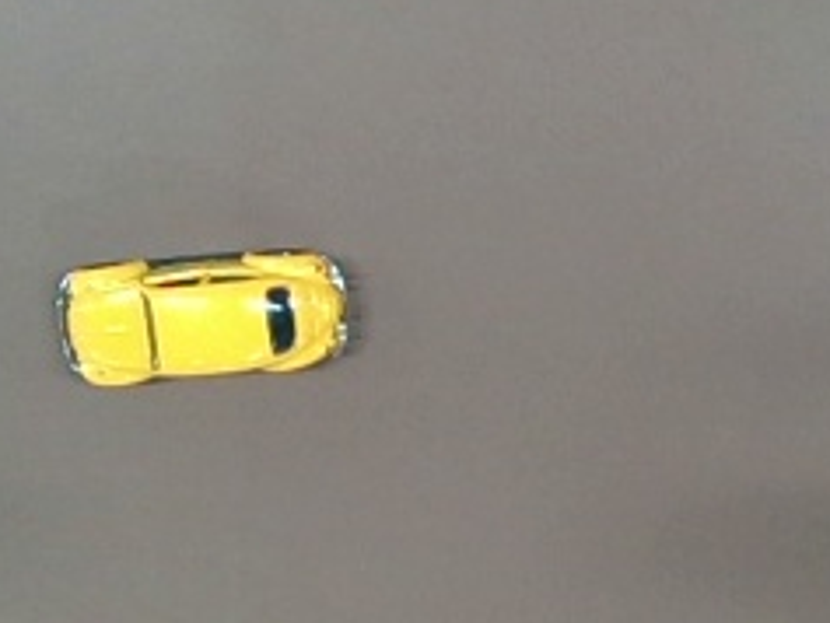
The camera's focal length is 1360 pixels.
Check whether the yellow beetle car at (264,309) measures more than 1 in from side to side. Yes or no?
yes
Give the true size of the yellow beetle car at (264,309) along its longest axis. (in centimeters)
11.0 cm
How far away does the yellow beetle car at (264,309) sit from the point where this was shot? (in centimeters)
50.6 cm
